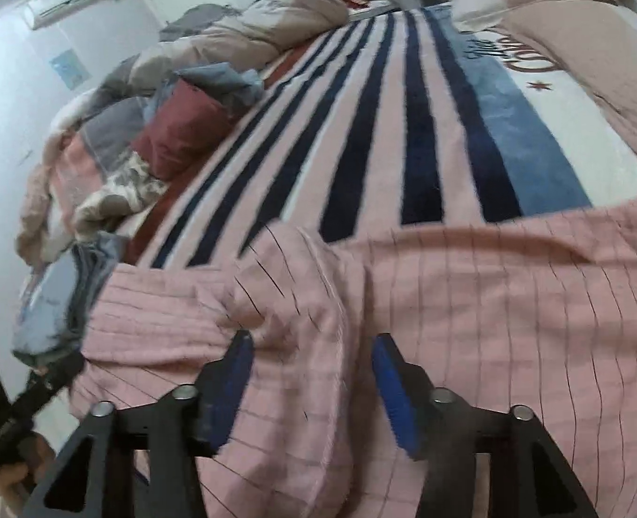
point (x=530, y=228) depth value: 123 mm.
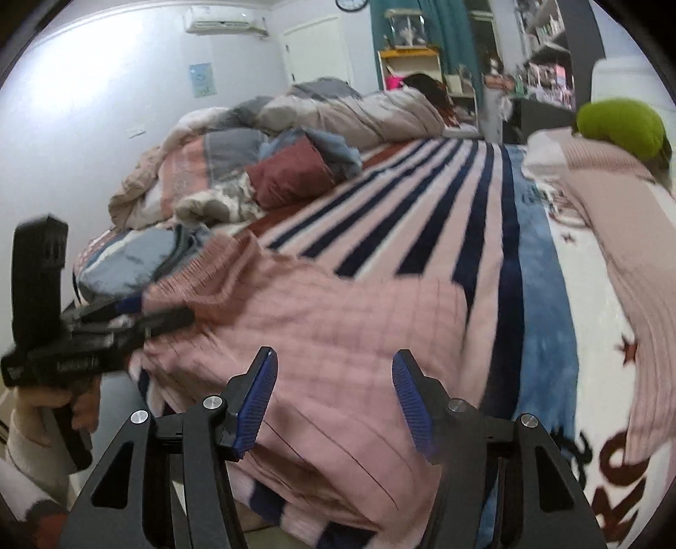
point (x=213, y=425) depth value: 64 mm.
